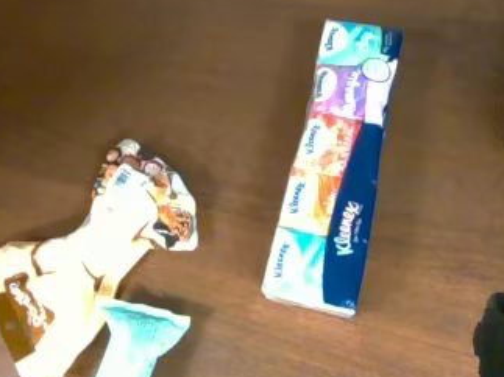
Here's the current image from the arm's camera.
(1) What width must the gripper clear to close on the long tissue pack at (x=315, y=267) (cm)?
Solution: Around 6.9 cm
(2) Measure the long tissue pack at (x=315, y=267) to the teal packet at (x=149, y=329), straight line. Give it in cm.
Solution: Around 15.3 cm
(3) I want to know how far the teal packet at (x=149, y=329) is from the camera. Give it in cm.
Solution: Around 42.9 cm
